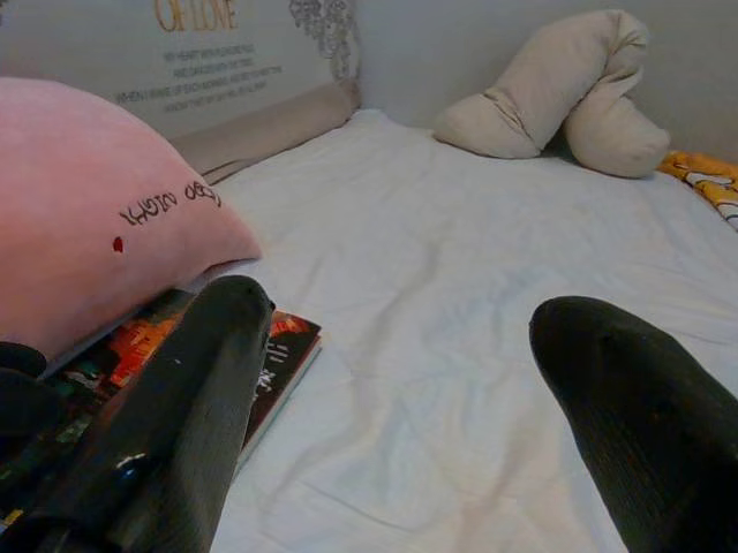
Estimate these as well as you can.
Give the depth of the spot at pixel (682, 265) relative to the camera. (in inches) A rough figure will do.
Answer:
24 in
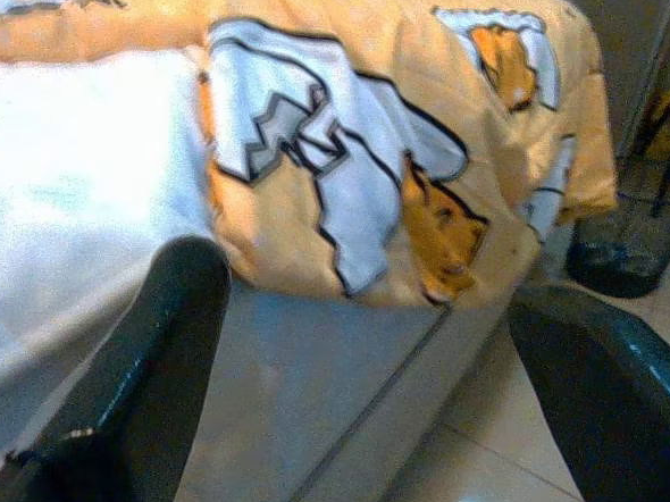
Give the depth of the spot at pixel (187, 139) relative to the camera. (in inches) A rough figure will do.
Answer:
11 in
